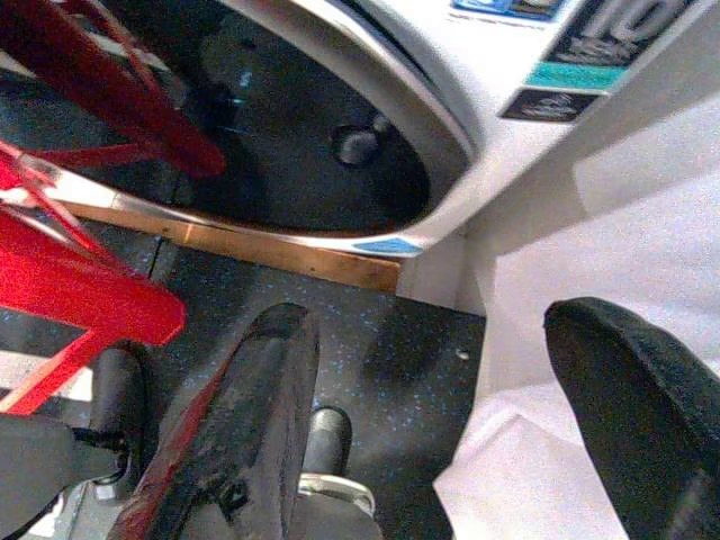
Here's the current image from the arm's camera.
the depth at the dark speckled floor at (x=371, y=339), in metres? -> 0.640 m
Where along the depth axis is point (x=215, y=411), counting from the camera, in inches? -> 2.4 in
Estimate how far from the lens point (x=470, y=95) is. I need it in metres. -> 0.233 m
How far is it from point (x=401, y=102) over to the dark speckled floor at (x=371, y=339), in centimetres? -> 47.0 cm
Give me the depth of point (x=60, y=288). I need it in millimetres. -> 419 mm
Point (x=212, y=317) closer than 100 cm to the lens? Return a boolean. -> True
